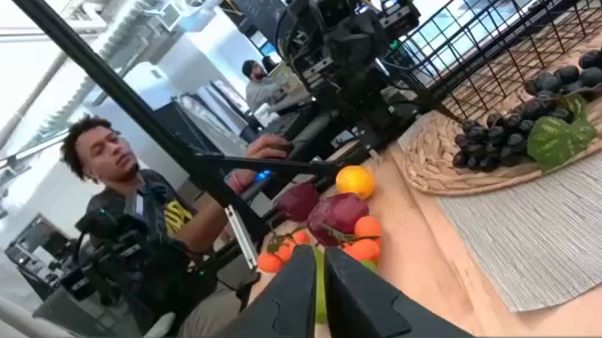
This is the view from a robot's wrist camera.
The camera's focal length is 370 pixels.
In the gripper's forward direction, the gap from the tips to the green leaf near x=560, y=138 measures 10 inches.
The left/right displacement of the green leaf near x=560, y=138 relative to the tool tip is 10 inches right.
